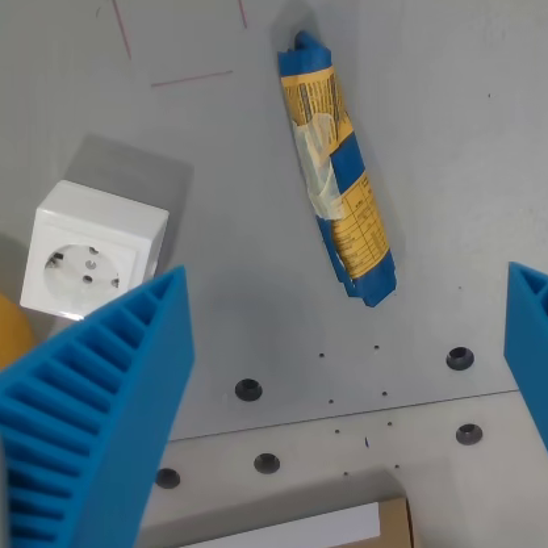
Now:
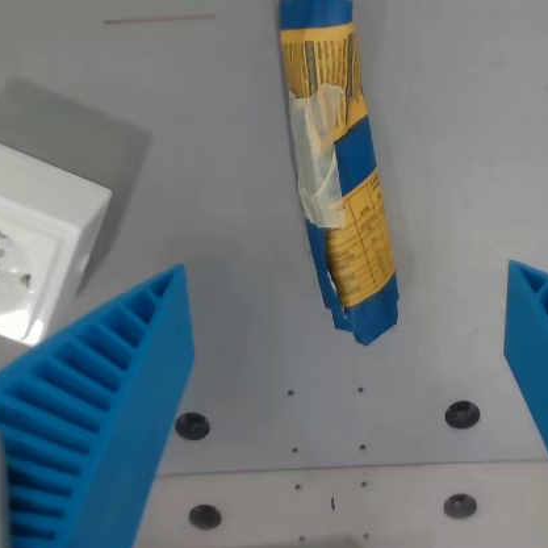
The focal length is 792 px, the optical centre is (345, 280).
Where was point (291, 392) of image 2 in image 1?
[321, 354]
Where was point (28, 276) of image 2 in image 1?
[117, 280]
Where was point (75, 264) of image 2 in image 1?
[148, 269]
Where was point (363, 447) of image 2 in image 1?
[384, 394]
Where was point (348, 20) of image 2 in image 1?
[329, 65]
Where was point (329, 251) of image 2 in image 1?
[335, 237]
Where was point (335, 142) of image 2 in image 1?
[330, 155]
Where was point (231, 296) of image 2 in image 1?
[267, 282]
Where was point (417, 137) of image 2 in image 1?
[393, 143]
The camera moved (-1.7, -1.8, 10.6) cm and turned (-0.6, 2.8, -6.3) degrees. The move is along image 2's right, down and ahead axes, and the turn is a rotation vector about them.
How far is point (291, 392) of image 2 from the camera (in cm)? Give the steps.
Match in image 1: (321, 354)
Lens distortion: small
Corrected for the turn = (321, 354) rotated by (0.6, -2.8, 6.3) degrees = (275, 341)
Parallax in y = 341 - 392 = -51 px
Pixels from centre = 341 - 280 = 61 px
Depth = (focal length × move down - pixels from centre × move ahead) / parallax = (792 × (-1.8) - 61 × 10.6) / (-51) = (-1425.6 - 646.6) / (-51) = -2072.2 / (-51) = 40.6 cm
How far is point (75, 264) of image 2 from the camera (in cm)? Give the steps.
Match in image 1: (148, 269)
Lens distortion: small
Corrected for the turn = (148, 269) rotated by (0.6, -2.8, 6.3) degrees = (109, 237)
Parallax in x = 109 - 75 = 34 px
Pixels from centre = 109 - 345 = -236 px
Depth = (focal length × move right - pixels from centre × move ahead) / parallax = (792 × (-1.7) - (-236) × 10.6) / 34 = (-1346.4 - (-2501.6)) / 34 = 1155.2 / 34 = 34.0 cm
